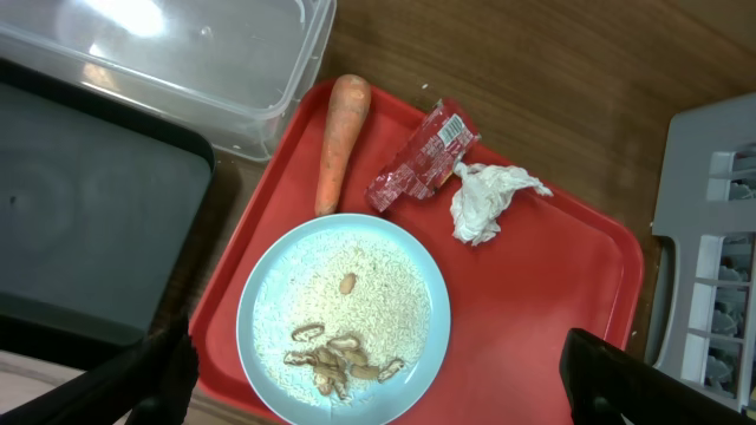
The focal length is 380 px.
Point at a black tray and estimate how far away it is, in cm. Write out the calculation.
Location: (82, 224)
Endpoints: (22, 353), (113, 102)
Span in the image = √((113 - 22)² + (353 - 102)²) = 267 px
Real span ≈ 19.8 cm
Distance = focal length · real span / span in the image = 380 · 19.8 / 267 = 28.2 cm
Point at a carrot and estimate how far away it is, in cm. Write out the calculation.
Location: (337, 141)
Endpoints: (321, 215), (356, 75)
Span in the image = √((356 - 321)² + (215 - 75)²) = 144 px
Real span ≈ 12.5 cm
Distance = focal length · real span / span in the image = 380 · 12.5 / 144 = 33.0 cm
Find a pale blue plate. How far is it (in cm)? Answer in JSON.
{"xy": [343, 313], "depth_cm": 33.9}
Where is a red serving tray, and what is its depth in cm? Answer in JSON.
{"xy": [555, 308], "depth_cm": 40.4}
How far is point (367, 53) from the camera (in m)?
0.39
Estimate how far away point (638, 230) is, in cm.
44.8
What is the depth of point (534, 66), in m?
0.44
